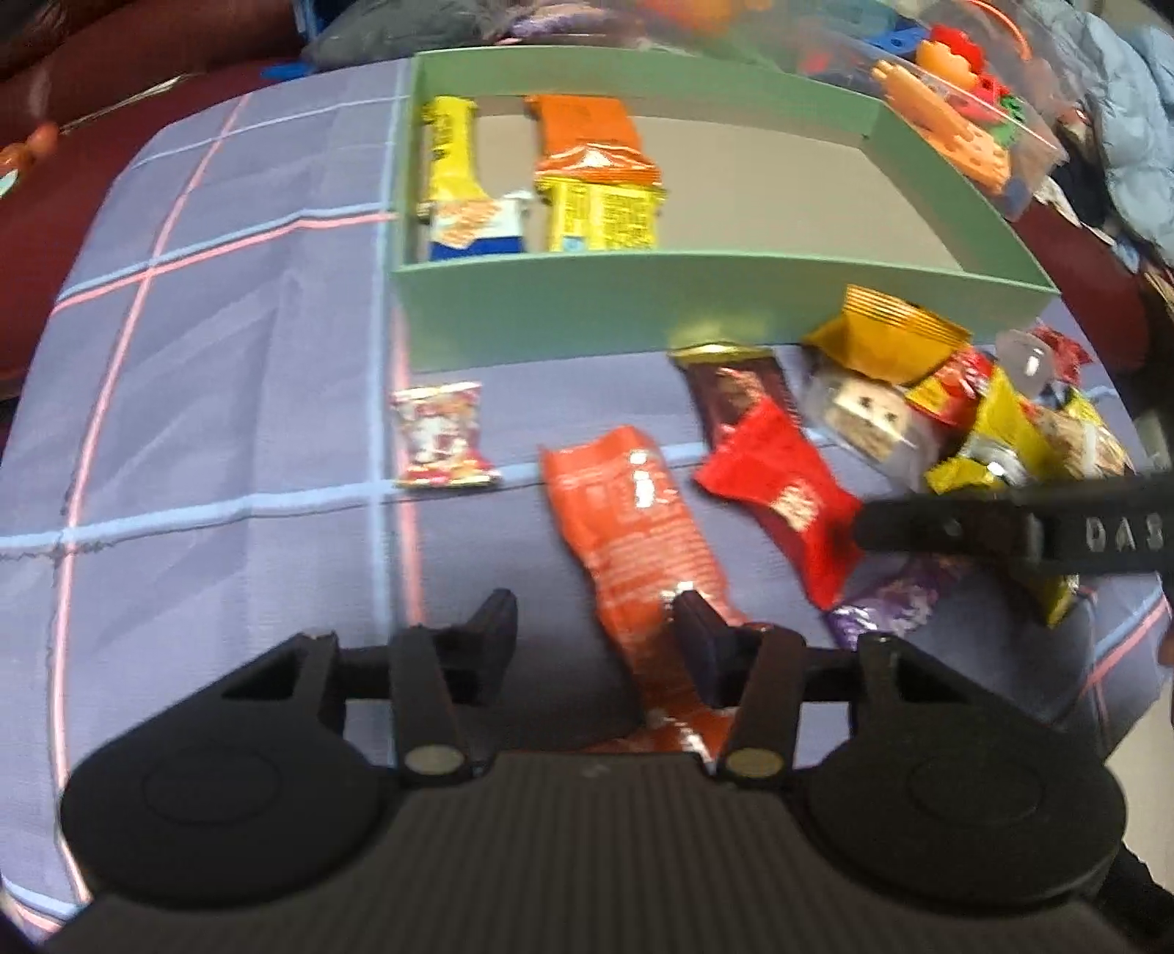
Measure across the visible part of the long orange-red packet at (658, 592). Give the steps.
Actual span ≈ 4.4 cm
Edge pixels: (595, 611), (724, 574)
Span in pixels = √((724 - 595)² + (611 - 574)²) = 134 px
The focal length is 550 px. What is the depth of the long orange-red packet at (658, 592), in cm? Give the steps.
Distance from the camera = focal length · actual span / span in pixels = 550 · 4.4 / 134 = 18.1 cm
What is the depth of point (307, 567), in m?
0.171
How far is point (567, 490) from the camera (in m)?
0.183
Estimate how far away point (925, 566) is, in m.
0.187
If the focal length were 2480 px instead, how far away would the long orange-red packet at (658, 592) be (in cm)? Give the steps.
Distance from the camera = focal length · actual span / span in pixels = 2480 · 4.4 / 134 = 81.4 cm
